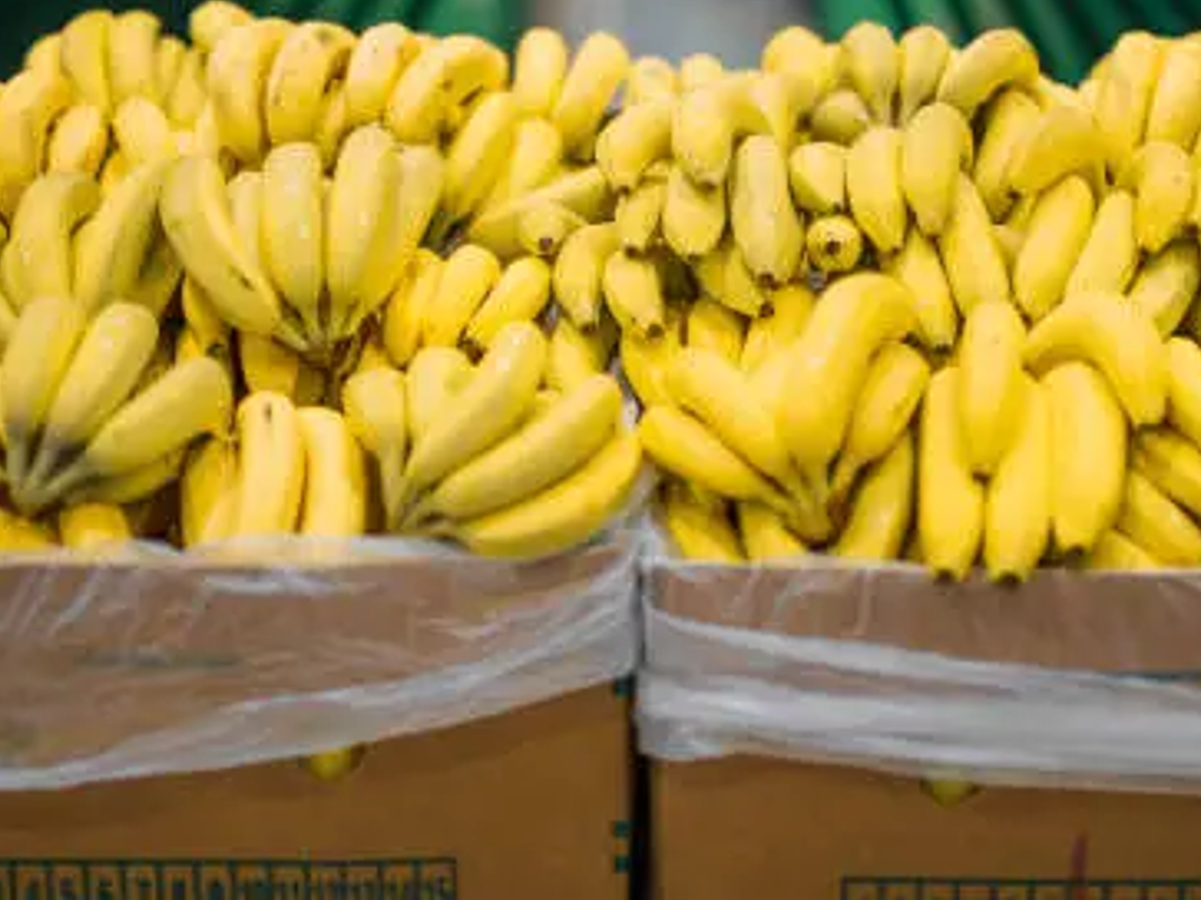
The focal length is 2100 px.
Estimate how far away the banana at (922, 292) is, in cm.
223.2
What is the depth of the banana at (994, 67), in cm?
246.7
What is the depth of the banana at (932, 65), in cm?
251.2
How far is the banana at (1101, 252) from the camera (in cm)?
227.5
